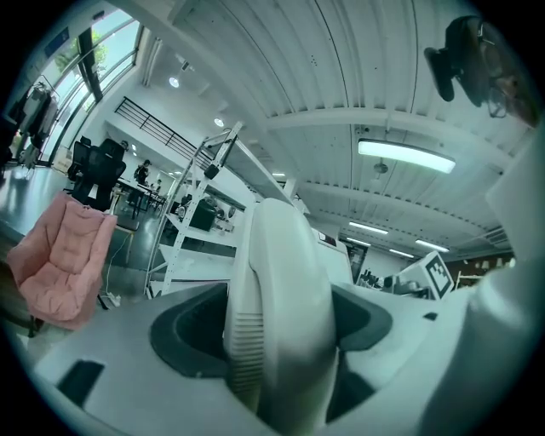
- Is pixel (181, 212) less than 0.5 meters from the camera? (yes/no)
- no
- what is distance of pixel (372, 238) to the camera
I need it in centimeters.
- 508.3 centimeters, roughly.
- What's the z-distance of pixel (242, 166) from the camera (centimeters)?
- Approximately 144.0 centimeters.
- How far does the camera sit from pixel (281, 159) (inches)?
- It's about 93.4 inches away.
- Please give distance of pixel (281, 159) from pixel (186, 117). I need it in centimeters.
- roughly 621.6 centimeters
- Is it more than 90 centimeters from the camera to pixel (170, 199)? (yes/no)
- yes
